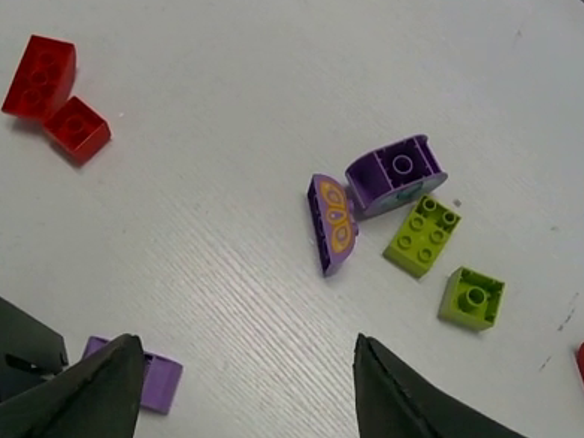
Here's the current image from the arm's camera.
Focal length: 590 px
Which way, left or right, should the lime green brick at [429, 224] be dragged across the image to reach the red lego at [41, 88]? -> left
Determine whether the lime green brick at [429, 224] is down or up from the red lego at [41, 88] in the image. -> down
